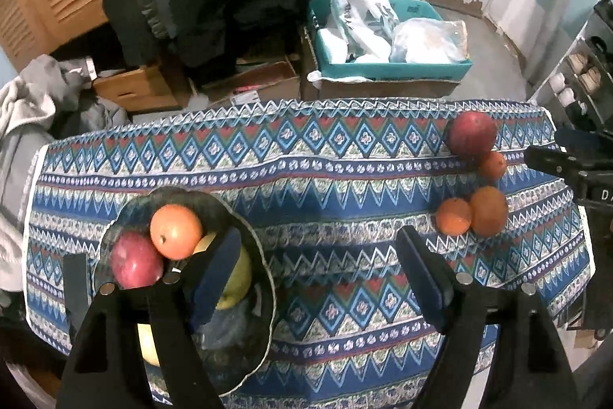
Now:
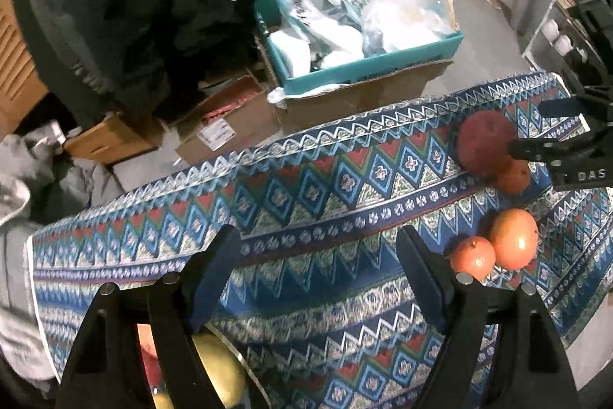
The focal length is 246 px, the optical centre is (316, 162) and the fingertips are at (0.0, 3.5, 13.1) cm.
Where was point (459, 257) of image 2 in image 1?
[442, 213]
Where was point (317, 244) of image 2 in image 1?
[336, 175]
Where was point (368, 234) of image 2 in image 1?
[375, 178]
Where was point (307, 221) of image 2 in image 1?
[332, 157]
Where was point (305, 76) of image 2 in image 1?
[342, 65]
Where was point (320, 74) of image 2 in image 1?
[354, 66]
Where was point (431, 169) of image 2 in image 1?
[428, 146]
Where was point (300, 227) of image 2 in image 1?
[327, 159]
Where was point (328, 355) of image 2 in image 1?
[330, 267]
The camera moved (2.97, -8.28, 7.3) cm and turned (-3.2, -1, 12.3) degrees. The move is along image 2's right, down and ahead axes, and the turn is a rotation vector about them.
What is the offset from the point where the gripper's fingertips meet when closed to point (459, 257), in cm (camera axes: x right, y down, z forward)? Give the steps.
In image 1: (442, 213)
Lens distortion: too large to triangulate
Depth by eye ≈ 19.0 cm
Right of the camera ≈ 13.4 cm
Down from the camera ≈ 8.9 cm
Offset = (right, down, depth) − fingertips = (13.4, 8.9, 19.0) − (0.0, 3.5, 13.1) = (13.4, 5.4, 5.9) cm
Would the fingertips close on that exact spot? no
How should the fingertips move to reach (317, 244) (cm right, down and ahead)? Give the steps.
In image 1: (336, 175)
Lens distortion: small
Corrected for the turn = (336, 175) rotated by (3.2, 1, -12.3) degrees = (341, 156)
Disparity in y = 156 − 244 = -88 px
Pixels from centre = 156 − 162 = -6 px
Depth = (focal length × move down − pixels from centre × move ahead) ÷ disparity = (246 × (-8.28) − (-6) × 7.3) ÷ (-88) = (-2036.88 − (-43.8)) ÷ (-88) = -1993.08 ÷ (-88) = 22.6 cm
Right of the camera ≈ 0.1 cm
Down from the camera ≈ 7.9 cm
Offset = (right, down, depth) − fingertips = (0.1, 7.9, 22.6) − (0.0, 3.5, 13.1) = (0.1, 4.4, 9.5) cm
Would the fingertips close on that exact spot? no
